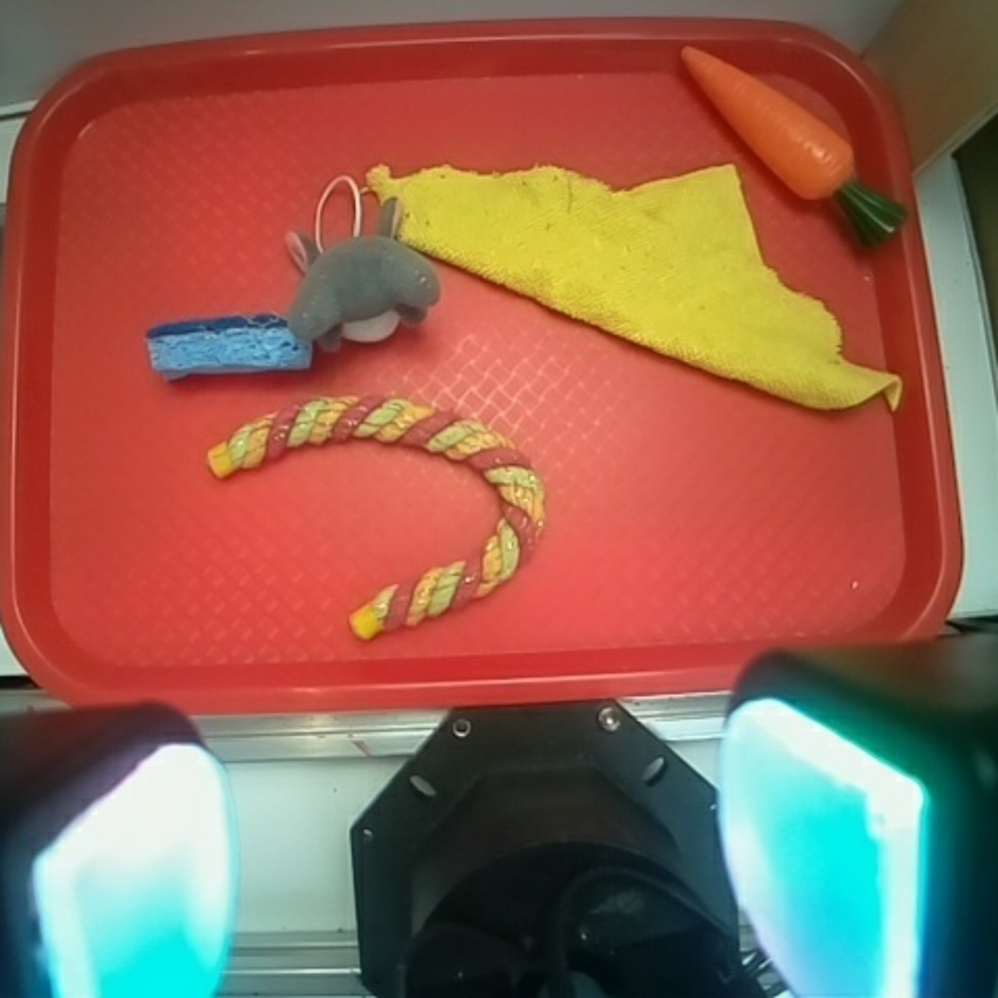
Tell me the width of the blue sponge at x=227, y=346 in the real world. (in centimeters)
Something like 2.3 centimeters.
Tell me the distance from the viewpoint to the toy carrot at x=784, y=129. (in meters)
Approximately 0.290 meters.
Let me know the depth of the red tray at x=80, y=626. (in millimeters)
About 281 millimeters from the camera.
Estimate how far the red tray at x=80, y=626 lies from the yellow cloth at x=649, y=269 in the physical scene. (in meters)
About 0.282 meters apart.
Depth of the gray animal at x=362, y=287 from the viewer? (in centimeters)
I'd estimate 25.4 centimeters.
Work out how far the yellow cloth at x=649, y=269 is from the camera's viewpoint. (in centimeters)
28.6 centimeters, roughly.
